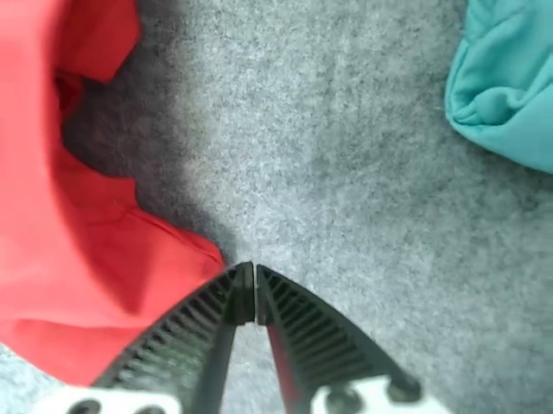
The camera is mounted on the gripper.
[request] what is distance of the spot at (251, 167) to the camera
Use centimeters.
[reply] Close to 17.6 centimeters.
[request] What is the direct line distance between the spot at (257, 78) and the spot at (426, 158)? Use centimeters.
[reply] That's roughly 7.9 centimeters.
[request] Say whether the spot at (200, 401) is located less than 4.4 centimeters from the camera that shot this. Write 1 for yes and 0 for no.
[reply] 0
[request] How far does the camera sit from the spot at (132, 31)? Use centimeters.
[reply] The depth is 16.1 centimeters.
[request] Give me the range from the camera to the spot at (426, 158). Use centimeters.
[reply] Maybe 16.4 centimeters.
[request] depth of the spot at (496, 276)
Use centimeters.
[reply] 16.7 centimeters, roughly.
